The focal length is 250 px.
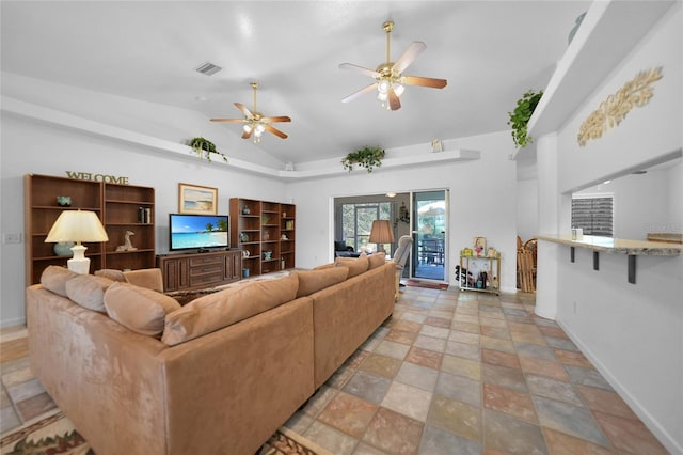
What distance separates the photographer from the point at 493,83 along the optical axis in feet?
11.4

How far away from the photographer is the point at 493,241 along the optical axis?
4.75 m

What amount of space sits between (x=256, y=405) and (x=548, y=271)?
146 inches

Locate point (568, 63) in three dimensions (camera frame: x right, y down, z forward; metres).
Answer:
(1.79, -1.29, 1.99)

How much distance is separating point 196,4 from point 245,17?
0.45m

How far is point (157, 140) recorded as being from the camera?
4.11 metres

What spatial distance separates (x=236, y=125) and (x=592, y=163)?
5.67 metres

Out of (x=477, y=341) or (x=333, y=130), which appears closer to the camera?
(x=477, y=341)

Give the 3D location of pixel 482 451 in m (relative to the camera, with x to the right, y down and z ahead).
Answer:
(0.76, 1.21, 1.36)

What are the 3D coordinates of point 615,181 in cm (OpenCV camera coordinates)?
(221, -37, 203)

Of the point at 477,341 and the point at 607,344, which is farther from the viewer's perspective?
the point at 477,341

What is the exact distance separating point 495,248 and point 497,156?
1706 mm

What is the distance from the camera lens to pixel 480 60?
3096 millimetres

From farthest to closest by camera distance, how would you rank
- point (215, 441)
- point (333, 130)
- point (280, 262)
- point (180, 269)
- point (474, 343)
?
point (280, 262)
point (333, 130)
point (180, 269)
point (474, 343)
point (215, 441)

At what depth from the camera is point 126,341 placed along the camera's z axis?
1.07m

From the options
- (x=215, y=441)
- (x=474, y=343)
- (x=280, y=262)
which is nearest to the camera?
(x=215, y=441)

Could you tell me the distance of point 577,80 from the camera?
2129 mm

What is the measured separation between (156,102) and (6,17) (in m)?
1.89

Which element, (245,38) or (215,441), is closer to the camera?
(215,441)

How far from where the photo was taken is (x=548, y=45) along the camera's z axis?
278cm

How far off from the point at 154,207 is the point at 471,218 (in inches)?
224

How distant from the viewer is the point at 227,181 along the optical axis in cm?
560

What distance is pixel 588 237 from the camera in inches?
100
